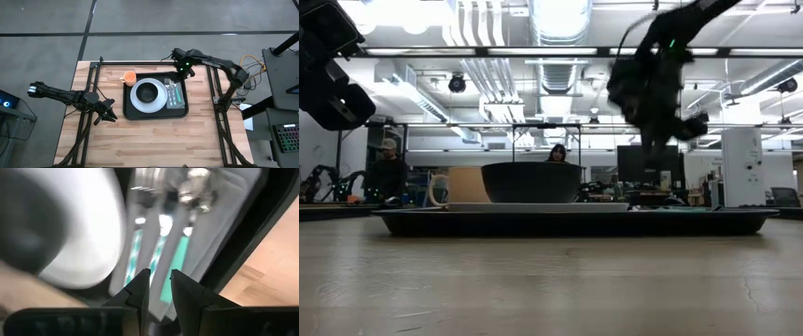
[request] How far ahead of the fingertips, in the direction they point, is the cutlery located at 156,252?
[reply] About 96mm.
